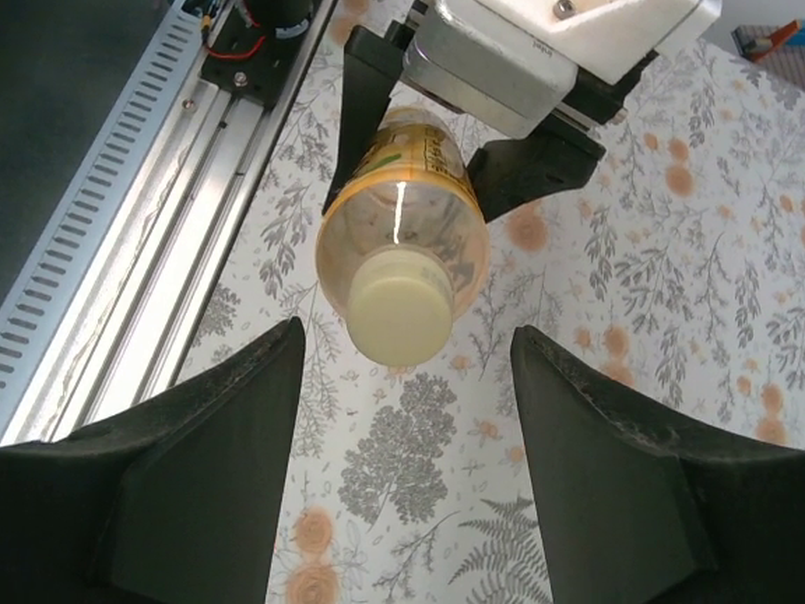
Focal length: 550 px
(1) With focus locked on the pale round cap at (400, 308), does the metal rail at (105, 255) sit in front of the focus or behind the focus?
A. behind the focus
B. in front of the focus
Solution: A
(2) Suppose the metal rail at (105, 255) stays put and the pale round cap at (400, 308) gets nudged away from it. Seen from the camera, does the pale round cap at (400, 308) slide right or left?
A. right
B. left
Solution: A
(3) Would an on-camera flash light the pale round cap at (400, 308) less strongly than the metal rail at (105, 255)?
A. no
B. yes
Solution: A
